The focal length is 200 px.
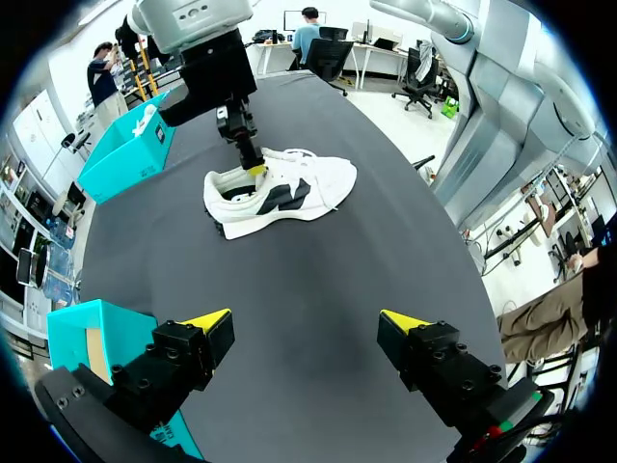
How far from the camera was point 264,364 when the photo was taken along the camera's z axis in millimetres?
259

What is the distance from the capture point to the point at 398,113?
208.5 centimetres

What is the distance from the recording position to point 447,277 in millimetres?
328

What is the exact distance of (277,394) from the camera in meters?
0.237

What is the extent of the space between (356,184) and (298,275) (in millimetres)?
235

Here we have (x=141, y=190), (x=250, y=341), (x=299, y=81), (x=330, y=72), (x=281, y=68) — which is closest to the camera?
(x=250, y=341)

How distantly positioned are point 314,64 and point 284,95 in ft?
5.741

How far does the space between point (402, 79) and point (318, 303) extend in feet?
15.121

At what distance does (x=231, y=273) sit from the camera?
0.326 meters

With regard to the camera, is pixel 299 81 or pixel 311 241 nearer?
pixel 311 241

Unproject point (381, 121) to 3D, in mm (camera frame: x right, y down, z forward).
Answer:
(838, -1299, 1920)

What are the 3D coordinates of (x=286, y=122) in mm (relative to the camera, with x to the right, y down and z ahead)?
(-60, -344, 543)

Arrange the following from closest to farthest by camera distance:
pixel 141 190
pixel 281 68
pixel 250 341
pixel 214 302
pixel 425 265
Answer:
1. pixel 250 341
2. pixel 214 302
3. pixel 425 265
4. pixel 141 190
5. pixel 281 68

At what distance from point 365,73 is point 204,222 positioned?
4023 millimetres

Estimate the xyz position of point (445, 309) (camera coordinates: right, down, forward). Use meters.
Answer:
(0.260, 0.136, 0.299)

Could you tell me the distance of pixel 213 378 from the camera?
240 millimetres

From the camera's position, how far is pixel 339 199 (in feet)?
1.227

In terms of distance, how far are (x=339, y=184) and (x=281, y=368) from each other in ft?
1.076

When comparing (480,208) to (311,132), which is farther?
(480,208)

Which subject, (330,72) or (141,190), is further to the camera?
(330,72)

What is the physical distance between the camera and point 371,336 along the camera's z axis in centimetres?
28.3

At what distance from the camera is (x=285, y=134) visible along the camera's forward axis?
510 millimetres

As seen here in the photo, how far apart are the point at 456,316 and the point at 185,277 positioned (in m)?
0.514
